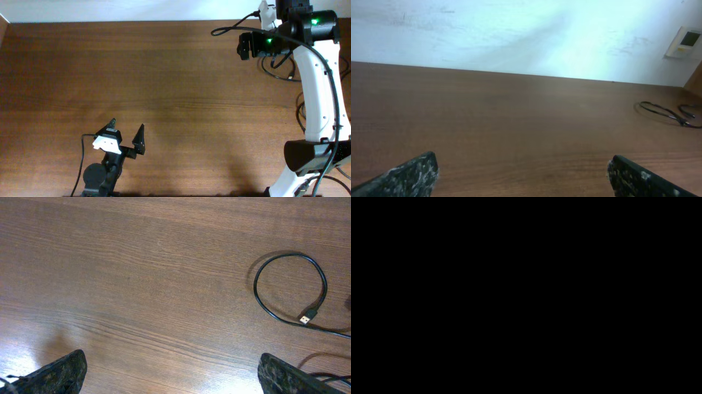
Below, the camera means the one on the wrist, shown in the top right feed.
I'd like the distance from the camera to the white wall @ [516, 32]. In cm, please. 58.1 cm
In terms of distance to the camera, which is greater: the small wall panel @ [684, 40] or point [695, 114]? the small wall panel @ [684, 40]
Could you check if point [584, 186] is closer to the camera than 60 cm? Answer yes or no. yes
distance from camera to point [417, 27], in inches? 19.9 in
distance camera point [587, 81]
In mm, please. 718 mm
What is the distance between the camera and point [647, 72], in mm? 804 mm
